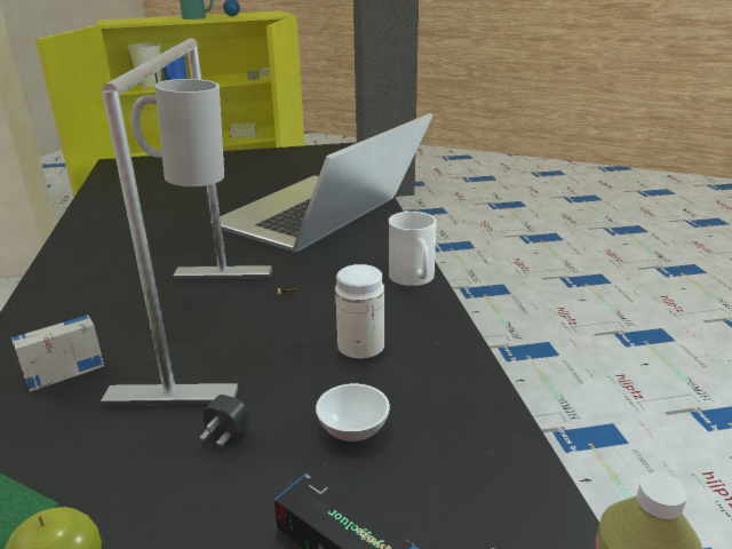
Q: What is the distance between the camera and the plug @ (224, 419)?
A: The camera is 70 cm from the plug @ (224, 419).
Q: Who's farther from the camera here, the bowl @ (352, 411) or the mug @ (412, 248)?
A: the mug
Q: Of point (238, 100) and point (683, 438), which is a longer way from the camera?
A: My answer is point (238, 100).
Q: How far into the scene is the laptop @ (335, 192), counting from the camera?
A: Looks like 111 cm.
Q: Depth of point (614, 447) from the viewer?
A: 155 cm from the camera.
